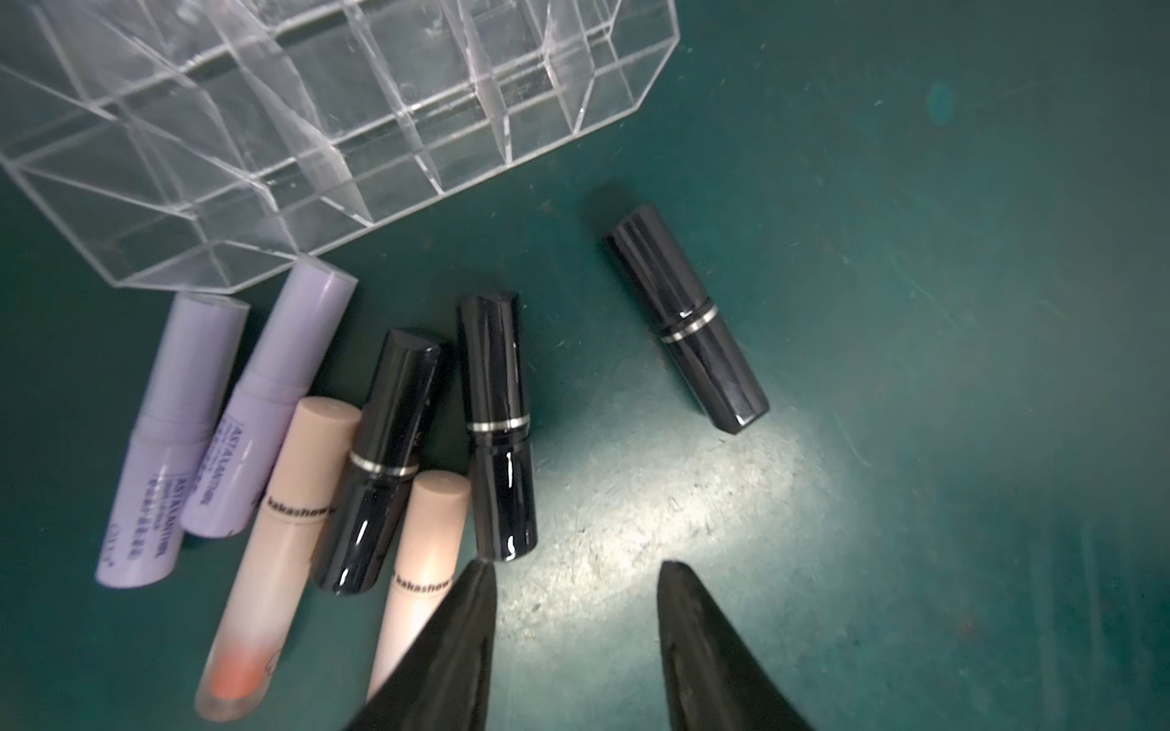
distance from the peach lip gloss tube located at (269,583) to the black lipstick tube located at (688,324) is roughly 148 millimeters
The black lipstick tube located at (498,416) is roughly 19 millimeters across.
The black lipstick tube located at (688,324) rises 20 millimeters from the work surface.
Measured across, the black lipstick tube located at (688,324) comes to 20 millimeters.
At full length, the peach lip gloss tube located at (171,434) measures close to 82 millimeters.
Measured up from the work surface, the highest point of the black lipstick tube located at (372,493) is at 16 millimeters.
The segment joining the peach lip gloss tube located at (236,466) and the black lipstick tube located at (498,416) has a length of 77 millimeters.
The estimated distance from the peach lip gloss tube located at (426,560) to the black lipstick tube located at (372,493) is 26 millimeters.
